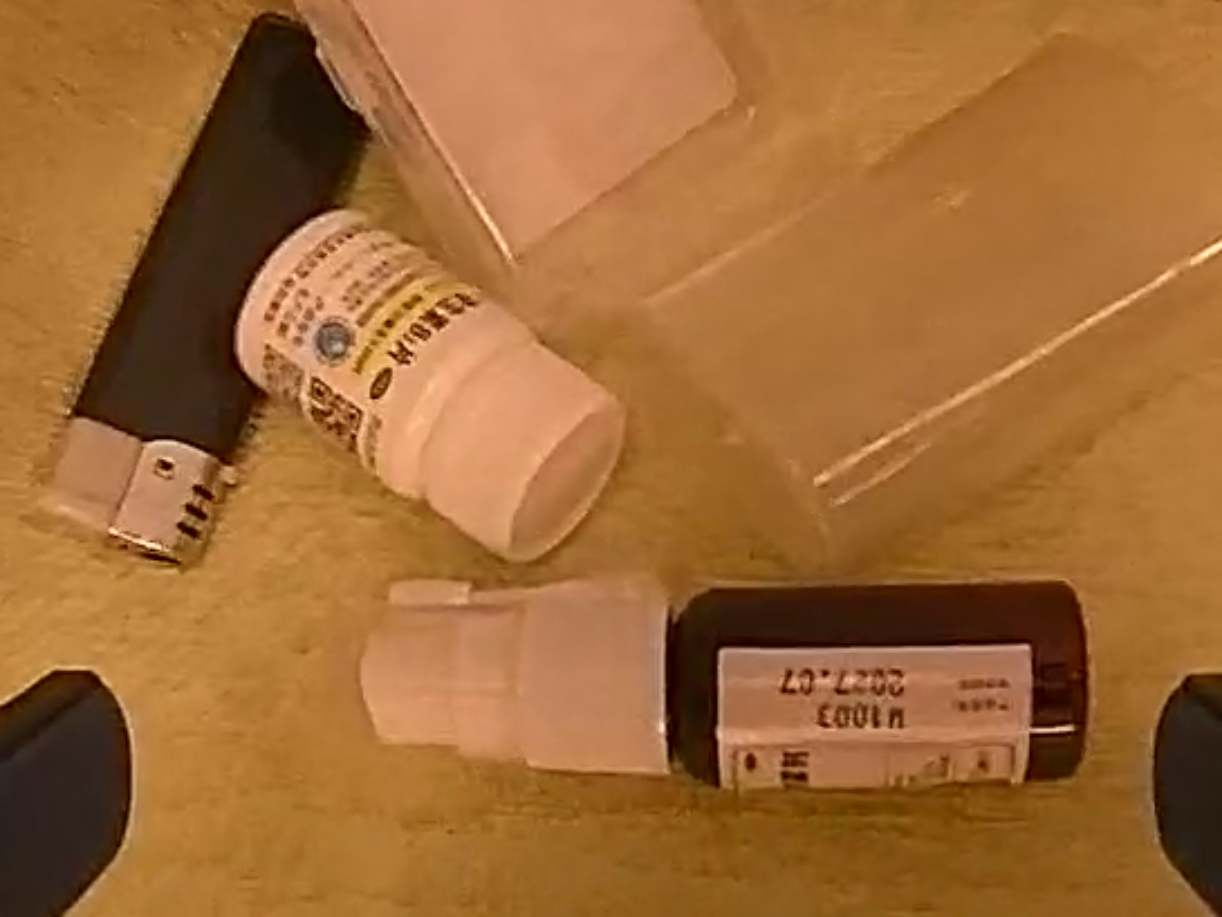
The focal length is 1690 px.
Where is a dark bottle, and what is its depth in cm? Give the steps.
Location: (606, 680)
Opposite edges: (361, 680), (1088, 688)
Apparent size = √((1088 - 361)² + (688 - 680)²) = 727 px
Actual size ≈ 8.7 cm
Distance = focal length × actual size / apparent size = 1690 × 8.7 / 727 = 20.2 cm
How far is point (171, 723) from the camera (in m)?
0.204
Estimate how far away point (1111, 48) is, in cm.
24.3
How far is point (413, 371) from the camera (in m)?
0.196
